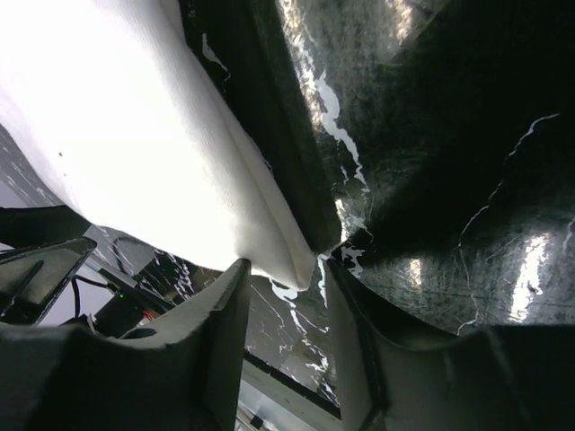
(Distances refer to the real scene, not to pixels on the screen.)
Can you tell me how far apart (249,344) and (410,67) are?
0.331 meters

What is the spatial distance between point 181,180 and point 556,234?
0.119 meters

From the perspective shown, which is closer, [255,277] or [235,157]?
[235,157]

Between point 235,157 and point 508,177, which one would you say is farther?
point 235,157

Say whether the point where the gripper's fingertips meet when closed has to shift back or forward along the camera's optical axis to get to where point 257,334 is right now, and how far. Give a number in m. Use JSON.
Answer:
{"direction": "forward", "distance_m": 0.160}

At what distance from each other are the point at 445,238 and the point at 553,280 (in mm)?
28

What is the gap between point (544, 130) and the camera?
67mm

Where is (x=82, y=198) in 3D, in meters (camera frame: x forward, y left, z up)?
(0.232, 0.139, 0.014)

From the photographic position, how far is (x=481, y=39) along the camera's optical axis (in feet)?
0.208

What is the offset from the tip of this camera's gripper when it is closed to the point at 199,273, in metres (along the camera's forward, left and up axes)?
(0.134, 0.072, -0.024)

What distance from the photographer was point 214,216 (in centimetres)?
13.8

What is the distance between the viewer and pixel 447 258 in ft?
0.351

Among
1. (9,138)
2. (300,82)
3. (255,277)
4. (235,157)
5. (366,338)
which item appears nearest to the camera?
(366,338)

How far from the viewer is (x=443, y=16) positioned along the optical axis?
6.4cm

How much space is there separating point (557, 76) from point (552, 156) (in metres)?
0.017

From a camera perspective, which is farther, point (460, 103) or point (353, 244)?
point (353, 244)

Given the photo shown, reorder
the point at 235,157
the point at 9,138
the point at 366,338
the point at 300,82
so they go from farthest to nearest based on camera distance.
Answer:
the point at 9,138, the point at 235,157, the point at 300,82, the point at 366,338

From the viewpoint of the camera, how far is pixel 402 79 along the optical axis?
7.7 cm

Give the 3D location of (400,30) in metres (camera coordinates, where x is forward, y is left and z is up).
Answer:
(0.070, -0.022, 0.038)

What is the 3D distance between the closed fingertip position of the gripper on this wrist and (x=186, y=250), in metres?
0.063

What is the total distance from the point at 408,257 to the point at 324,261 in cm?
4.2

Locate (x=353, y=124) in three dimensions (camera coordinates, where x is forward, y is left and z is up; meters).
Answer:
(0.093, -0.016, 0.025)

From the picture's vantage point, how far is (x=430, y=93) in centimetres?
7.6

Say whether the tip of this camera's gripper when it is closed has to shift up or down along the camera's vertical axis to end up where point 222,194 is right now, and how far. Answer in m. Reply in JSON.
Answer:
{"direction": "up", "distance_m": 0.028}

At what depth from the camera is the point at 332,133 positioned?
0.100m

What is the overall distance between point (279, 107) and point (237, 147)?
0.021 m

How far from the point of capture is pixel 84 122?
15.6cm
